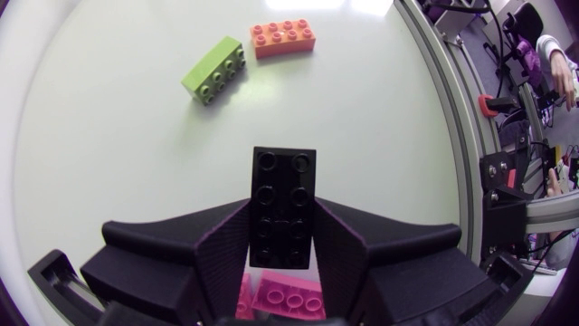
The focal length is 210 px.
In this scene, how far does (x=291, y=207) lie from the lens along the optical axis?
3.78 inches

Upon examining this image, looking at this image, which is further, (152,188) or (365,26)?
(365,26)

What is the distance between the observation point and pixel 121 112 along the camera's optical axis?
18.2cm

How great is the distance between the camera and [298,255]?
9.2 centimetres

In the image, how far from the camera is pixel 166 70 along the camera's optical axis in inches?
7.68

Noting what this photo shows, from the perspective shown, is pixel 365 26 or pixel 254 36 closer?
pixel 254 36

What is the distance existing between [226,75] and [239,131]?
55mm

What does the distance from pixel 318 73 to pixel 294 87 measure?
0.102ft

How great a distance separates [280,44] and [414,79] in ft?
0.551

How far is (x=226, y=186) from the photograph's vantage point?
0.555ft

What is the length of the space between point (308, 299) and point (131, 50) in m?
0.347

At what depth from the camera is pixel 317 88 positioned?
0.635ft

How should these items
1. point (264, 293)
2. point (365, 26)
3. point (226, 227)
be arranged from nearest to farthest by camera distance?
point (226, 227) → point (264, 293) → point (365, 26)

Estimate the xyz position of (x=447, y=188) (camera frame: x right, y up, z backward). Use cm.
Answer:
(19.1, -4.7, -17.3)

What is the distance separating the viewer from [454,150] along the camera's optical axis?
0.181 m

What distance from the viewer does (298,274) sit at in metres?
0.153

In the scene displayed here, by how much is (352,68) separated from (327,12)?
95 mm

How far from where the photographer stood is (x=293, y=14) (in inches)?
8.62

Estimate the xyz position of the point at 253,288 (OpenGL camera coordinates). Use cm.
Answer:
(-2.3, -12.3, -14.8)

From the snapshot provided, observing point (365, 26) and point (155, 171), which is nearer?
point (155, 171)

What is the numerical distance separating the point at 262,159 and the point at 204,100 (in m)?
0.107

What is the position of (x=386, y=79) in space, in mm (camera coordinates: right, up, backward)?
(120, 77, -201)

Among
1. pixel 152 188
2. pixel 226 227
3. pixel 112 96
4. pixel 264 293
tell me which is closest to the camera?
pixel 226 227
